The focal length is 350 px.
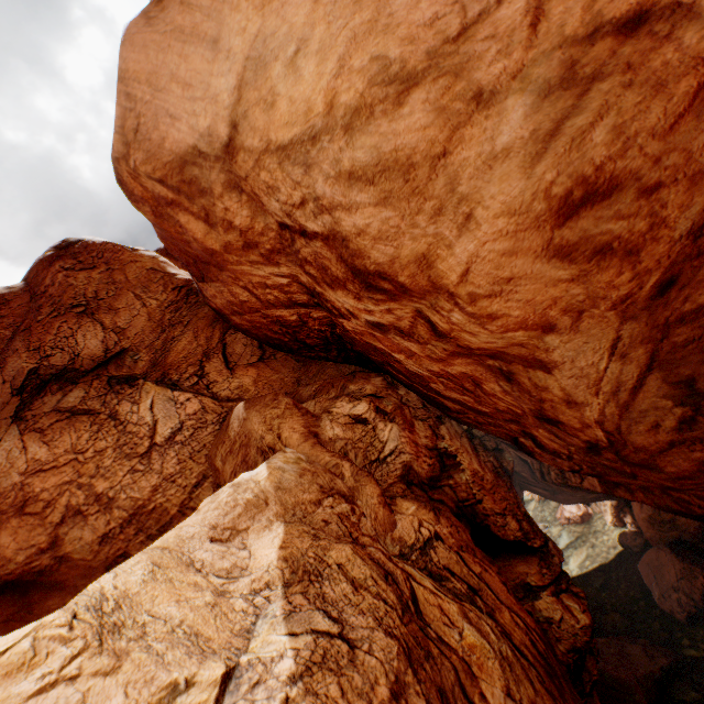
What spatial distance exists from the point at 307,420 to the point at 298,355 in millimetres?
6644

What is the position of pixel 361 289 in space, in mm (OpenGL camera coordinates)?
(256, 1702, -9641)

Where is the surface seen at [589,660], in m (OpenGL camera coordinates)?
(8.38, -10.90, -12.44)

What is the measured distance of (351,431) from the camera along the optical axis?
12984 millimetres

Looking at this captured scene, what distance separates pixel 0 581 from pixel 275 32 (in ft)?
58.3

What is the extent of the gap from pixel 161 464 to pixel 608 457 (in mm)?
15033

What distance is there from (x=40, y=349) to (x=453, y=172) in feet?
65.1

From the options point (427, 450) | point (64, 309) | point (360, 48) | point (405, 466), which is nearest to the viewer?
point (360, 48)

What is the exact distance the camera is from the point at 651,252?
22.2 ft

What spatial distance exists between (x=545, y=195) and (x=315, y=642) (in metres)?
8.72

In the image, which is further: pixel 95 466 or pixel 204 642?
pixel 95 466

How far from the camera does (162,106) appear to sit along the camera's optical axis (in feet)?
29.5

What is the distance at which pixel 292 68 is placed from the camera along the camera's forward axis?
7.15m

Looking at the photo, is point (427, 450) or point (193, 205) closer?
point (193, 205)

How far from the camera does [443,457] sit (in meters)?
13.5

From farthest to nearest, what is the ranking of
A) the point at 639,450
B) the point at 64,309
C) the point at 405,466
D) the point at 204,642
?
the point at 64,309 → the point at 405,466 → the point at 639,450 → the point at 204,642

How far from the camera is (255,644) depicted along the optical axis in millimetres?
5824

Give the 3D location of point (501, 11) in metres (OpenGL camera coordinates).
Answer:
(2.68, 6.13, -6.34)

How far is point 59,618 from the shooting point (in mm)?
6102

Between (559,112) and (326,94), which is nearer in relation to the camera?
(559,112)

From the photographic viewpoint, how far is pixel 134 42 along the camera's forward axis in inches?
344

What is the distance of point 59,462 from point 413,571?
12811 mm

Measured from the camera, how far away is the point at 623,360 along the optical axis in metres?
7.84
